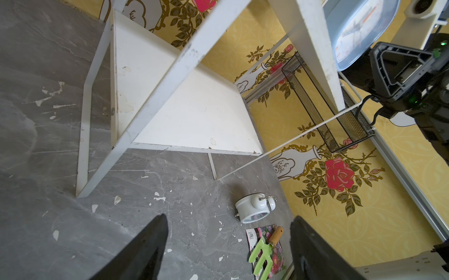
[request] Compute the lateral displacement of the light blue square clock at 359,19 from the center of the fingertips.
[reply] right by 16.1 centimetres
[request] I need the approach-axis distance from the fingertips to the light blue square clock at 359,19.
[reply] 16.4 centimetres
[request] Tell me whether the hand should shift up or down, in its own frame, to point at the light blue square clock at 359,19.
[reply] up
